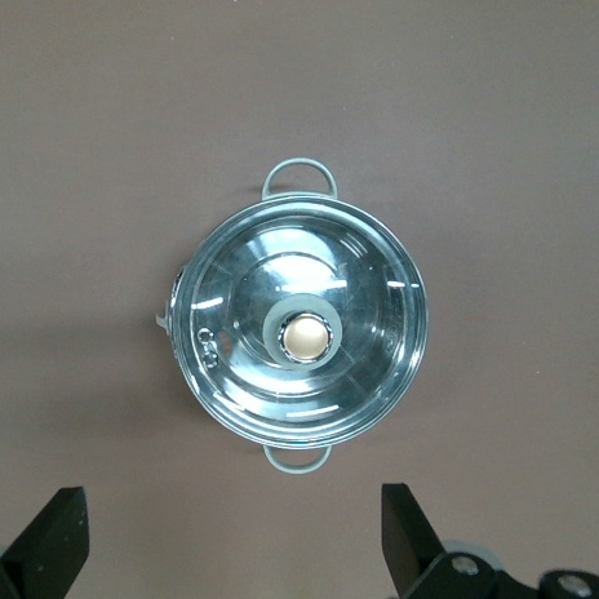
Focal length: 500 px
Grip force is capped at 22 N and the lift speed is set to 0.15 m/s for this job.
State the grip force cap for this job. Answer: 22 N
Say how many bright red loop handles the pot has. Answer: None are red; its two loop handles are pale grey-green.
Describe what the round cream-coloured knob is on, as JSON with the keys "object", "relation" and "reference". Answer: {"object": "knob", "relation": "on", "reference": "clear lid"}
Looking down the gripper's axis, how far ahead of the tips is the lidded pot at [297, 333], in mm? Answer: 258
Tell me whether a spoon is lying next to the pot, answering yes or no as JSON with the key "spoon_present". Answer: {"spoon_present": "no"}
